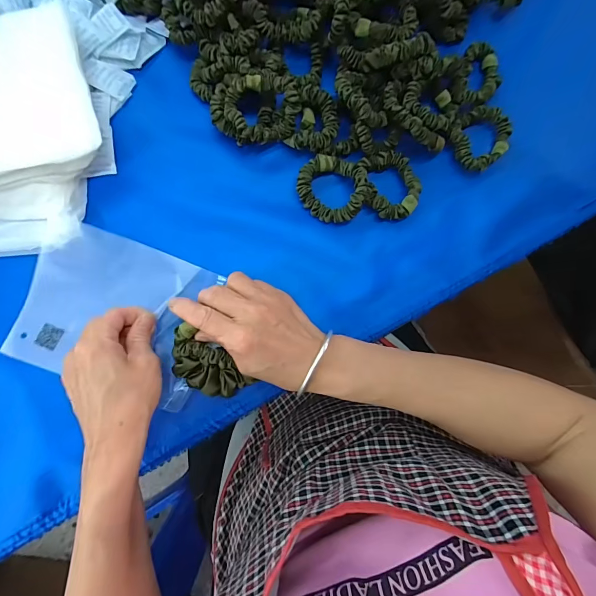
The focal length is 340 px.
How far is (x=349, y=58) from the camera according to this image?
1.106ft

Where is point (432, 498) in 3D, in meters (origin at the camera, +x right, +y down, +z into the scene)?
(0.092, 0.137, 0.233)

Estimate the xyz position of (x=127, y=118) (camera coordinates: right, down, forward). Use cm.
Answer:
(-16.8, -17.7, 33.6)

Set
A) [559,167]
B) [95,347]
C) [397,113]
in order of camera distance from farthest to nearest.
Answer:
1. [559,167]
2. [397,113]
3. [95,347]

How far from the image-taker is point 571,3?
15.54 inches

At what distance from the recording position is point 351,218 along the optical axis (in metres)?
0.333

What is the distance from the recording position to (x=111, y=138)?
13.01 inches

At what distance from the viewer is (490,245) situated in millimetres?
345

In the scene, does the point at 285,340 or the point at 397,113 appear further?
the point at 397,113

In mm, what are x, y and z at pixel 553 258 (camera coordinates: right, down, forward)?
(345, -53, 461)

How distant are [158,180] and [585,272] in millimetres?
508

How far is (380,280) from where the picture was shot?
0.339 m

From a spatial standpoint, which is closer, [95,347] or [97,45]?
[95,347]

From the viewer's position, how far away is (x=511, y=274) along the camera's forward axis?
2.100 ft

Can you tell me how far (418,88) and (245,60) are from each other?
0.164 m

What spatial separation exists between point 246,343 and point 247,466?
0.828 ft

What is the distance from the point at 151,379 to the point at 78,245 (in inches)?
6.12

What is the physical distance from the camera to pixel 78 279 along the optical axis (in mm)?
323

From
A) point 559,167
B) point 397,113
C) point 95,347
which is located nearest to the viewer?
point 95,347

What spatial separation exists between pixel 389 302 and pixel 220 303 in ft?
0.535

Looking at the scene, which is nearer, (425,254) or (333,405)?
(425,254)

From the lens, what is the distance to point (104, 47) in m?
0.336

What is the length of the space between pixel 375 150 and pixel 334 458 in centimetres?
30.5
